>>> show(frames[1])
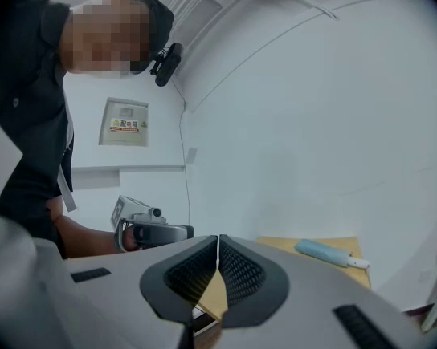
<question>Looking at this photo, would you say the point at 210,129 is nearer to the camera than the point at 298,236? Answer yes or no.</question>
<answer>No</answer>
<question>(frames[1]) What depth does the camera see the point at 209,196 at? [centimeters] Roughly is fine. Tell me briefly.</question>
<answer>About 123cm.</answer>
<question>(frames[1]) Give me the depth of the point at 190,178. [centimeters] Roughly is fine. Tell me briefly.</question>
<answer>Depth: 146cm.</answer>
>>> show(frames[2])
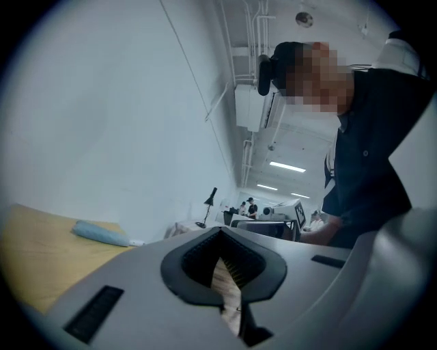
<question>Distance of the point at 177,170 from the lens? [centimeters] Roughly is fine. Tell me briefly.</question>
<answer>That's 104cm.</answer>
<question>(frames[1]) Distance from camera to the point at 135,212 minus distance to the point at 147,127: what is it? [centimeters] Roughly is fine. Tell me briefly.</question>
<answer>That's about -104cm.</answer>
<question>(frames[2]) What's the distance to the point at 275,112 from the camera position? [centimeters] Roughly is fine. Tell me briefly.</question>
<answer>Roughly 177cm.</answer>
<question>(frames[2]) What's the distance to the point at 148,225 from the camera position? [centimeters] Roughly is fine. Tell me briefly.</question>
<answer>Estimated at 79cm.</answer>
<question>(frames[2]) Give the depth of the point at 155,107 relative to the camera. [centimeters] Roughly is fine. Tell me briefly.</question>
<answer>The point at 155,107 sits about 61cm away.</answer>
